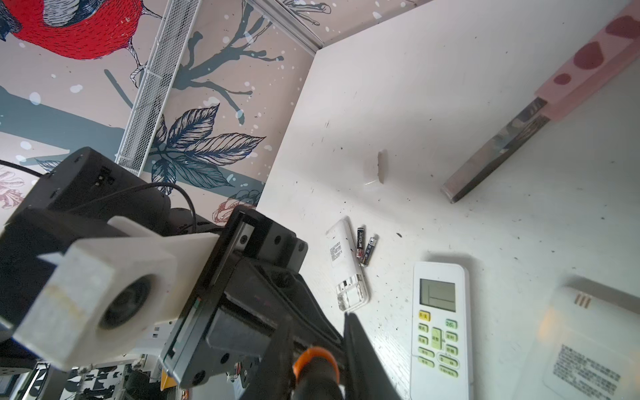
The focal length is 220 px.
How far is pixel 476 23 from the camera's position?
297 mm

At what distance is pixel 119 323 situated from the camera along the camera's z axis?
83mm

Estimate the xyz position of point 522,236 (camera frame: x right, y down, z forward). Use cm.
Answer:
(18.5, 3.4, 20.4)

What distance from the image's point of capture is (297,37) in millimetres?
699

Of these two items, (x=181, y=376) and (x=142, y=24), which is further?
(x=142, y=24)

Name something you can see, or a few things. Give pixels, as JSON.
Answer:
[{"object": "pink handle", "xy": [588, 69]}]

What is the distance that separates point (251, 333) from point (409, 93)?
1.211 ft

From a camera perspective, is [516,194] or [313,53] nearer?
[516,194]

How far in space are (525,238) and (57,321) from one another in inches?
11.65

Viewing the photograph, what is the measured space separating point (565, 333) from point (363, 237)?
220mm

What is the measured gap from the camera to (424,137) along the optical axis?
0.312 metres

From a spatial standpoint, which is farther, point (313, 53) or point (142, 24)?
point (313, 53)

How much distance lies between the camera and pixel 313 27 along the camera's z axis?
669 mm

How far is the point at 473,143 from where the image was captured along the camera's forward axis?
0.850 ft

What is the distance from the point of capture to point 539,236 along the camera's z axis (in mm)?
195

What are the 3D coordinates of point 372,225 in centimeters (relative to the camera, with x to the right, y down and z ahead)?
(8.1, 4.1, 34.3)

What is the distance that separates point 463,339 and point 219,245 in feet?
0.730

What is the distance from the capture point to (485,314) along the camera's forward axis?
0.209 meters
